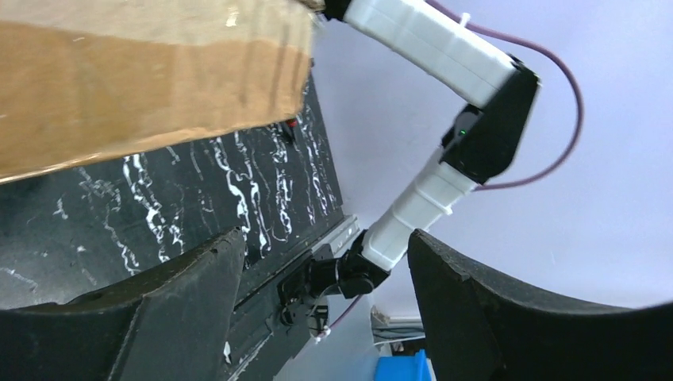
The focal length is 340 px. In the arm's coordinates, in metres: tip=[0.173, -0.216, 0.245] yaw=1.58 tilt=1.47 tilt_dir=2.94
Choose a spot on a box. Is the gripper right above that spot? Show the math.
Box: pixel (136, 75)
Spot straight below the gripper: (20, 280)
Gap right in the image: about -0.080 m (measured parallel to the ground, though from here the point appears right of the landing spot)
Gap up in the image: about 0.034 m
Image right, in the arm's axes = (cos(yaw), sin(yaw)) = (cos(1.58), sin(1.58)) = (-0.009, 1.000)
Image up, in the arm's axes = (-sin(yaw), cos(yaw)) = (-1.000, -0.009)
Move = gap right * image right + gap up * image up = -0.080 * (-0.009, 1.000) + 0.034 * (-1.000, -0.009) = (-0.033, -0.080) m
Goal = tip + move = (0.173, -0.216) + (-0.033, -0.080) = (0.140, -0.296) m
Length of the move = sqrt((-0.033)^2 + (-0.080)^2) = 0.087 m
Lined up (within 0.02 m)? 0.087 >= 0.02, so no
